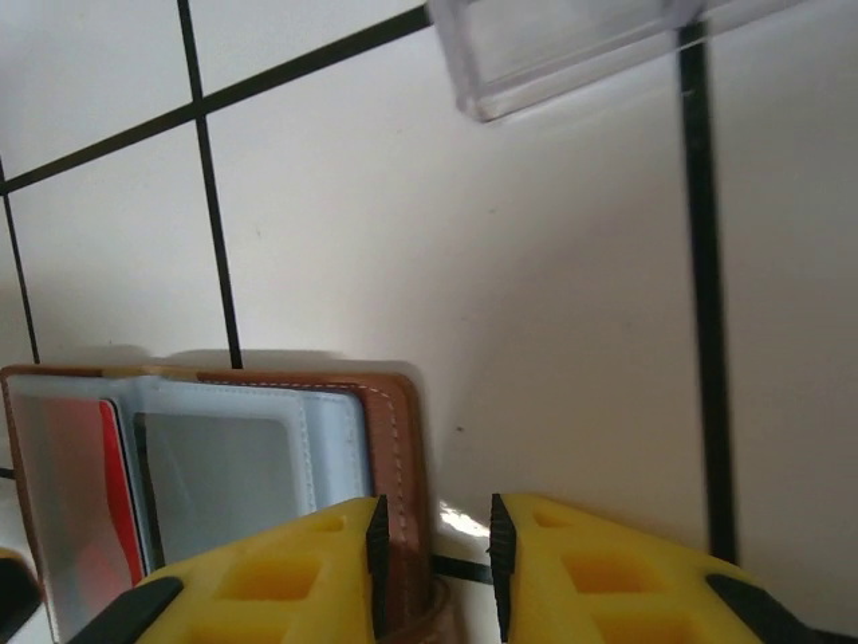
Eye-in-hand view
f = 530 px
Tell the distance of the fingers tips to the wallet near (x=150, y=466).
Answer: ~0.081 m.
